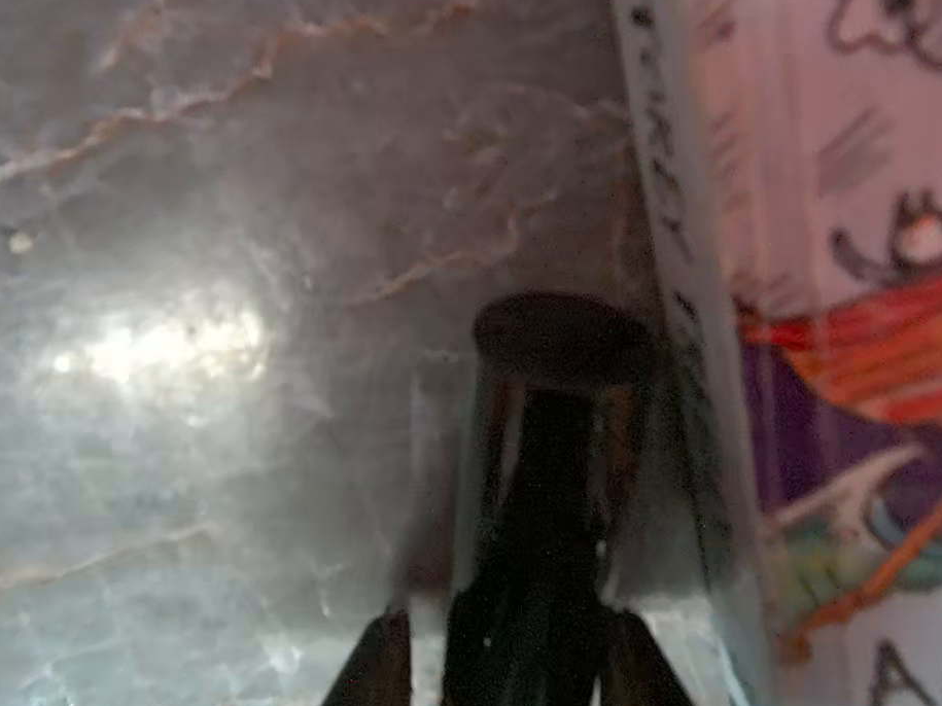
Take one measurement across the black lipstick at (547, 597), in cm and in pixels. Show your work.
True size ≈ 1.7 cm
Opposite edges: (455, 588), (600, 603)
Apparent size = √((600 − 455)² + (603 − 588)²) = 146 px
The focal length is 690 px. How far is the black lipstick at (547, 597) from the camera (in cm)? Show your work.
Distance = focal length × true size ÷ apparent size = 690 × 1.7 ÷ 146 = 8.0 cm
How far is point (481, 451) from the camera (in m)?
0.079
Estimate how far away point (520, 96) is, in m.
0.073
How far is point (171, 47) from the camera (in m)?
0.070
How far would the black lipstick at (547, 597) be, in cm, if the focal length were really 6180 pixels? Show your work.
Distance = focal length × true size ÷ apparent size = 6180 × 1.7 ÷ 146 = 72.0 cm
